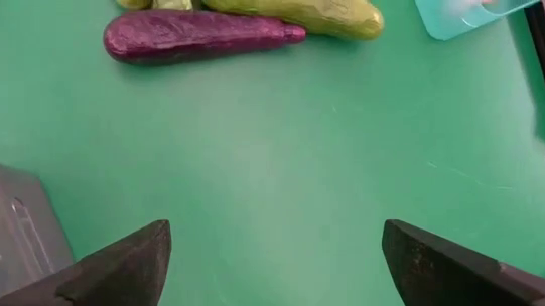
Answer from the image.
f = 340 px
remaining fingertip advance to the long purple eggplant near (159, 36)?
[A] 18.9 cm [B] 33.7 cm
A

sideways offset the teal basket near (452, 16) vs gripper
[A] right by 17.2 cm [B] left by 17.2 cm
A

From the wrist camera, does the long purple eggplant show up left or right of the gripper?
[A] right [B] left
B

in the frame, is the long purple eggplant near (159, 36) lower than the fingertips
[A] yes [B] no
B

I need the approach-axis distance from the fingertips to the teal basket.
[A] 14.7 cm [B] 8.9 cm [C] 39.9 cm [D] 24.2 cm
D

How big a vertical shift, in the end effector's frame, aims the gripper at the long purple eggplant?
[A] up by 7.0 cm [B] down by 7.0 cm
A

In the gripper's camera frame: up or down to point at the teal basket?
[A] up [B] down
A

